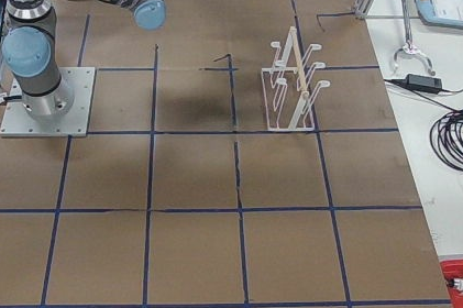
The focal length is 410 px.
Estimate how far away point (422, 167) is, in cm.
120.4
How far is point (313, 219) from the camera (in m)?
1.044
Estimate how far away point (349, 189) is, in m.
1.085
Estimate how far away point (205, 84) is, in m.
1.267
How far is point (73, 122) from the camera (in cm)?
118.3
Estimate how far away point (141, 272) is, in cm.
98.3
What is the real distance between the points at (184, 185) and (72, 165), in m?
0.318
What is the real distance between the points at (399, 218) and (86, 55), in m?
1.040
